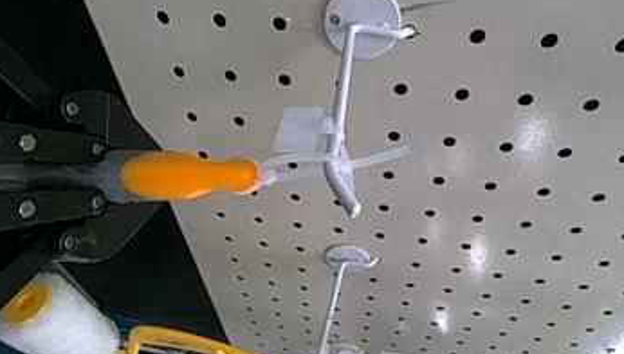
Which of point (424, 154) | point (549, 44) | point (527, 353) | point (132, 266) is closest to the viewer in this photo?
point (549, 44)

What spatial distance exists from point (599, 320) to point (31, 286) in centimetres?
39.7

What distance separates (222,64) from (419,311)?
258 millimetres

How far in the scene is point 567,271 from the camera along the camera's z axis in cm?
25.9

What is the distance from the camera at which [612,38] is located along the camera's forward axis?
155mm

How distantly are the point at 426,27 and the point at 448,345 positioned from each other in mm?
311

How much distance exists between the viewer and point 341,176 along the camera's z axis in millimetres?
108

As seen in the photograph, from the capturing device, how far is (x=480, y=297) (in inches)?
11.77

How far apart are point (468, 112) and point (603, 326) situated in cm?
23.5

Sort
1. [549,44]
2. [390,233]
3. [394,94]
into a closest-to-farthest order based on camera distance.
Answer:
[549,44] < [394,94] < [390,233]

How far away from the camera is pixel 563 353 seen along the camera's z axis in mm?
337

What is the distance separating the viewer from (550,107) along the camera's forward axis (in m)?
0.180

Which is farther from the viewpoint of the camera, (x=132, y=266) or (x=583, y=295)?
(x=132, y=266)

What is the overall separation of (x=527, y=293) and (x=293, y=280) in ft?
0.600

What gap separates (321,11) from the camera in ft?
0.560

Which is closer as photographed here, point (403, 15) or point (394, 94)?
point (403, 15)

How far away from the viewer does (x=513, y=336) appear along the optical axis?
0.333 m

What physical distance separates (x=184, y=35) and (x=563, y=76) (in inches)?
6.97

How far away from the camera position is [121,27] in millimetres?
196

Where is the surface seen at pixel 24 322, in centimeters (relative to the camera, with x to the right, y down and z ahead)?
(-16.4, 8.3, 22.4)

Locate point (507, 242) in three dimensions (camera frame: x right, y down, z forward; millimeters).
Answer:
(127, 43, 251)

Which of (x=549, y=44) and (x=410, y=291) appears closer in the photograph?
(x=549, y=44)

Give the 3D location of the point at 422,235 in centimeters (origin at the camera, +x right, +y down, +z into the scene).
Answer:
(7.5, 3.9, 26.1)
